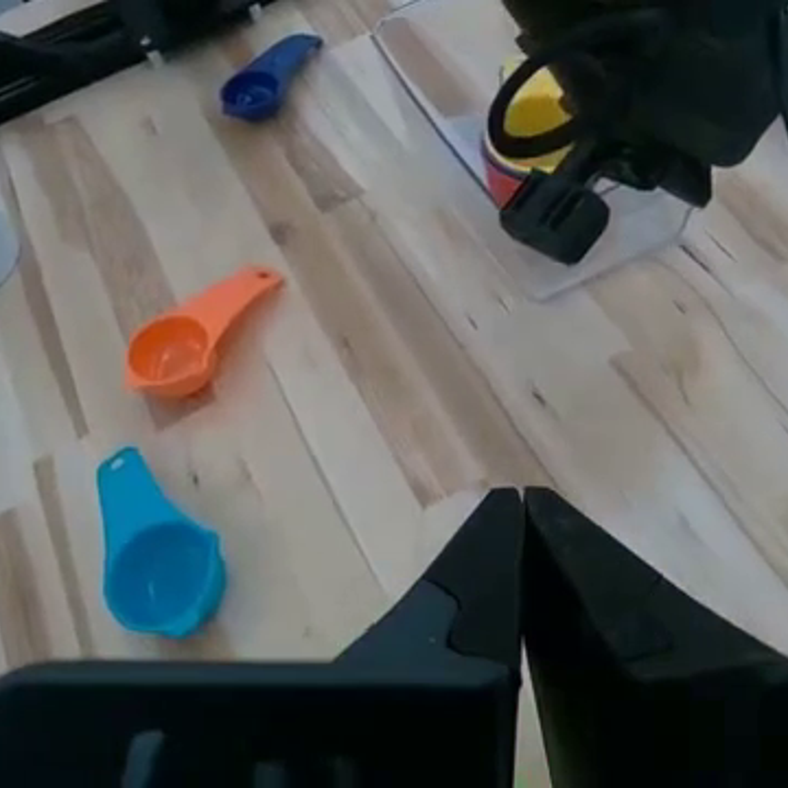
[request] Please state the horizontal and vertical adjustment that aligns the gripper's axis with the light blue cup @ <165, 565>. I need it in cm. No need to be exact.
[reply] 18 centimetres left / 18 centimetres down
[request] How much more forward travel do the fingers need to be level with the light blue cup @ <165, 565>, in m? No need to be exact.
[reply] 0.26 metres
